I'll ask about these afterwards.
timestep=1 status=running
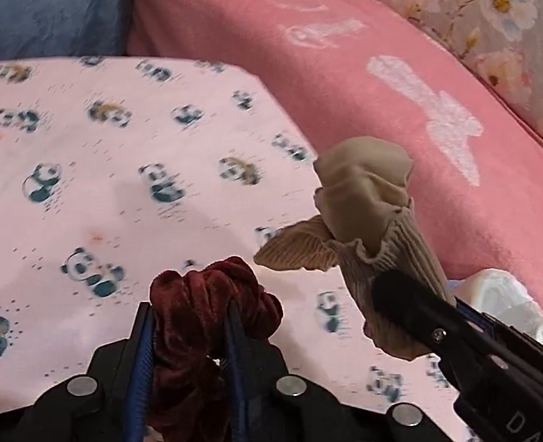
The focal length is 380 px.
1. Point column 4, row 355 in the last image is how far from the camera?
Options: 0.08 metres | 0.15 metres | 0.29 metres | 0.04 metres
0.15 metres
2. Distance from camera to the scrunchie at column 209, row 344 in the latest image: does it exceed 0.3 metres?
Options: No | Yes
No
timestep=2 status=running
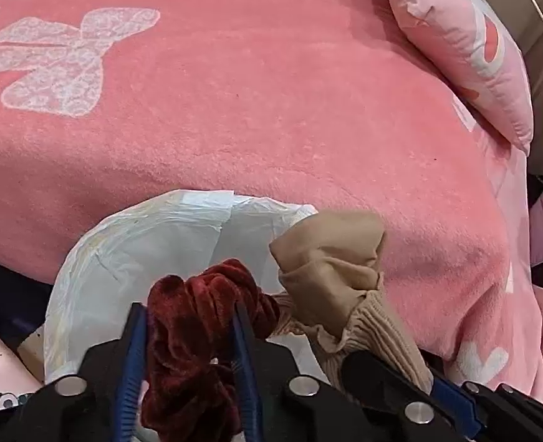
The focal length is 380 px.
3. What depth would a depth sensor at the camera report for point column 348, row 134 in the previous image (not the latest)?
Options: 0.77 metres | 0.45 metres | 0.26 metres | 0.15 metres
0.45 metres
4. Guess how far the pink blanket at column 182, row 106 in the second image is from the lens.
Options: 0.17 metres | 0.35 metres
0.35 metres
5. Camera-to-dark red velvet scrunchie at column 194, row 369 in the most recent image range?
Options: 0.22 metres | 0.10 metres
0.10 metres
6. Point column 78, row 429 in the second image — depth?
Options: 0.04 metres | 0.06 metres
0.06 metres
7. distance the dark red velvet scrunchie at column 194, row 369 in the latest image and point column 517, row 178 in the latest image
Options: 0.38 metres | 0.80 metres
0.80 metres
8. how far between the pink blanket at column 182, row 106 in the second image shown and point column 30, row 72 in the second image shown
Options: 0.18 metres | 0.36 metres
0.18 metres
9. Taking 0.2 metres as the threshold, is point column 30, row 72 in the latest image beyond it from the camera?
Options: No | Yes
Yes
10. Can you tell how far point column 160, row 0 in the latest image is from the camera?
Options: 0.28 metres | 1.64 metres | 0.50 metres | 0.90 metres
0.50 metres
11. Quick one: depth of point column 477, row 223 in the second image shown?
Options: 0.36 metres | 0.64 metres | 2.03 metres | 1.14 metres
0.36 metres
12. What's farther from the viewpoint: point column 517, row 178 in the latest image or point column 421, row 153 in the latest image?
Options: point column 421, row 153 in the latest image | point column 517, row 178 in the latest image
point column 517, row 178 in the latest image
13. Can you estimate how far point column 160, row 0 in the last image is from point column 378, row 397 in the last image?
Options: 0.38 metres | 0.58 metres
0.58 metres
